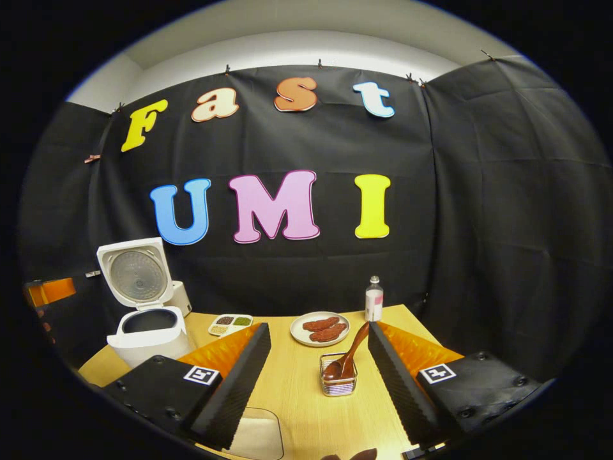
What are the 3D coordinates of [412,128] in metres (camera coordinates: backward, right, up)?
(-0.832, 0.534, 0.599)

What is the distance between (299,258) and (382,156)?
62.8 cm

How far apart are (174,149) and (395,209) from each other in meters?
1.052

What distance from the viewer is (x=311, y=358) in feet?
1.510

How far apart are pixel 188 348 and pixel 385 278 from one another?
82.9 centimetres

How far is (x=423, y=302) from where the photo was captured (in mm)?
905

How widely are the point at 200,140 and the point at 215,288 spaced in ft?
2.417

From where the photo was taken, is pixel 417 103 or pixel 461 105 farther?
pixel 417 103

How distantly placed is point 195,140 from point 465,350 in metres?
1.692

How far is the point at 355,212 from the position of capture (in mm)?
827

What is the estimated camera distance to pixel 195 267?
0.789 m

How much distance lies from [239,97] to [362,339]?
1.111 m

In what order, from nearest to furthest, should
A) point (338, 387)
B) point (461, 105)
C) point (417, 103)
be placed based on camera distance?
point (338, 387)
point (461, 105)
point (417, 103)

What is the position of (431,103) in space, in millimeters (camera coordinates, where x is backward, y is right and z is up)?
(-803, 704, 847)

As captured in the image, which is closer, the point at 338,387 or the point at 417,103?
the point at 338,387

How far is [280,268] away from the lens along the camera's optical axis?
0.820 meters

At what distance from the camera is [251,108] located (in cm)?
73.8

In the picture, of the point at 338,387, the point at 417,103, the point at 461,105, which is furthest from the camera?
the point at 417,103

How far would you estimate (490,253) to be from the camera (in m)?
0.585

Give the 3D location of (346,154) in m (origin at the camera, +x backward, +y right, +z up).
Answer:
(-0.807, 0.165, 0.365)

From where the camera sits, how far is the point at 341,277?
842 millimetres

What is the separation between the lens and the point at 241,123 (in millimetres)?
747
